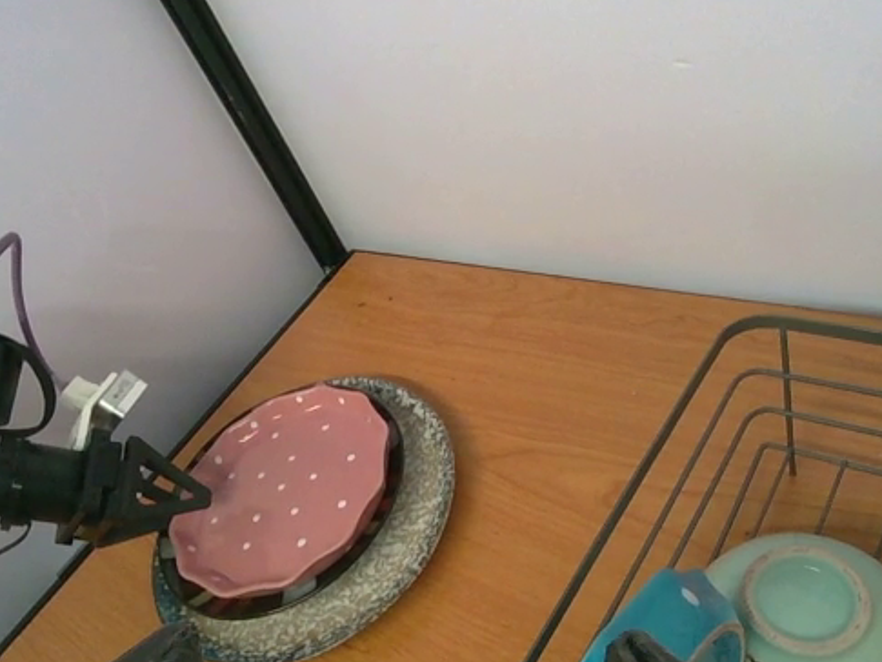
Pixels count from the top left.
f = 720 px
Prompt: For the slowest grab of the dish rack at (862, 457), should the gripper parked at the left or right edge of the picture be used?
a: right b: left
Response: b

Prompt: If every pixel's x were replaced by width minus x, which side would the dish rack at (862, 457) land on, left or right?
a: right b: left
Response: b

